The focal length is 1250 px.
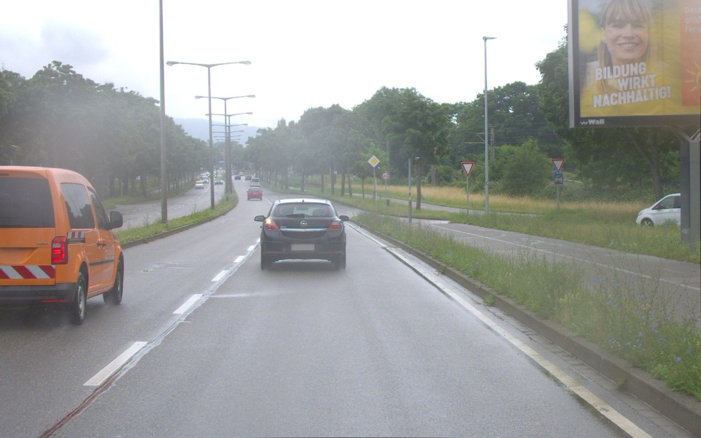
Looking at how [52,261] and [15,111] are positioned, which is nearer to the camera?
[52,261]

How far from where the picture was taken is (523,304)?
51.5 feet

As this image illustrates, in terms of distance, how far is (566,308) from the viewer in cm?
1369

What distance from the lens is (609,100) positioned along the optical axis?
83.7ft

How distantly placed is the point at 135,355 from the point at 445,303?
6.36 m

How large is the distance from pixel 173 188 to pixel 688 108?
2932 cm

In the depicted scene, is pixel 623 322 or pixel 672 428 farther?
pixel 623 322

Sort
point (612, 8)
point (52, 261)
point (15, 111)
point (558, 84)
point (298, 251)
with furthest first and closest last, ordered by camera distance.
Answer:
point (15, 111) → point (558, 84) → point (612, 8) → point (298, 251) → point (52, 261)

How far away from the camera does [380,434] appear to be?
7.80 metres

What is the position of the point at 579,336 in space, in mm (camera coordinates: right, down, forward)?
(2238, 1173, 12101)

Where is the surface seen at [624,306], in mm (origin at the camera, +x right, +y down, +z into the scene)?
(2361, 776, 10695)

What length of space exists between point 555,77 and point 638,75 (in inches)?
1478

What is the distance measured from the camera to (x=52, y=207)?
42.2ft

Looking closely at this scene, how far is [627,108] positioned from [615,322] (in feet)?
51.5

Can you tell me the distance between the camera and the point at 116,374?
10270 millimetres

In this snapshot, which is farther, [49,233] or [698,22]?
[698,22]

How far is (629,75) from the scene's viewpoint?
2556 centimetres

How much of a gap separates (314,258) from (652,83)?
789cm

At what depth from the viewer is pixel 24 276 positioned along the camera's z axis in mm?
12620

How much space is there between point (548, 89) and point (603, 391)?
54.9 m

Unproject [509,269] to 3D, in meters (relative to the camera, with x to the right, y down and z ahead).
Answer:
(2.34, 0.80, 18.19)

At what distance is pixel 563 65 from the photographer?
63225 millimetres

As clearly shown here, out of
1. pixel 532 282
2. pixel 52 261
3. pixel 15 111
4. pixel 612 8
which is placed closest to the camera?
pixel 52 261
